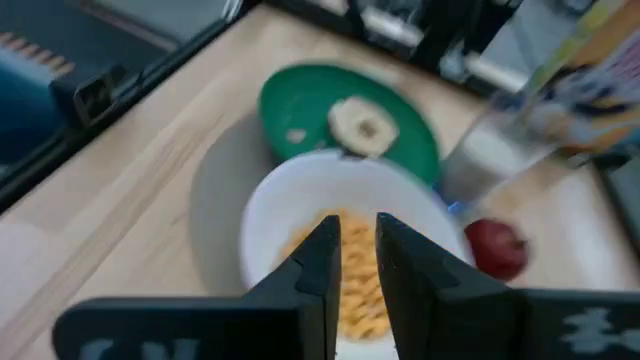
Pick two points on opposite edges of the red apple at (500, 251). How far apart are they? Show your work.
Physical size ≈ 6.1 cm
Edges: (489, 219), (510, 279)
Apparent size = sqrt((510 - 489)^2 + (279 - 219)^2) = 64 px
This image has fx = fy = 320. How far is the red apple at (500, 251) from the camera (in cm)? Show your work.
Depth = focal length * physical size / apparent size = 320 * 6.1 / 64 = 30.5 cm
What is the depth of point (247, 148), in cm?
40.3
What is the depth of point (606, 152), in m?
0.607
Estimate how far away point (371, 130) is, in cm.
44.7
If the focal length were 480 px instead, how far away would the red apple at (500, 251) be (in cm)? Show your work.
Depth = focal length * physical size / apparent size = 480 * 6.1 / 64 = 45.8 cm
